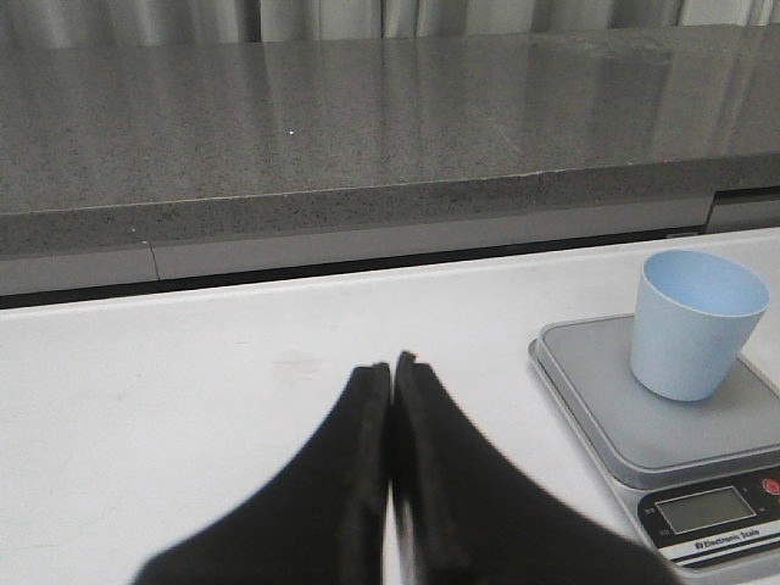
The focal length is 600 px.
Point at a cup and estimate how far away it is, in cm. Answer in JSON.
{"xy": [700, 338], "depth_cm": 36.6}
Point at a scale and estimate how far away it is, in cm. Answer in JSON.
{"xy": [691, 468], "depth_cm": 36.6}
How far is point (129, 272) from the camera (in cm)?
56.9
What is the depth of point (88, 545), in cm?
36.1
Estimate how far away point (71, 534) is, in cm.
36.6
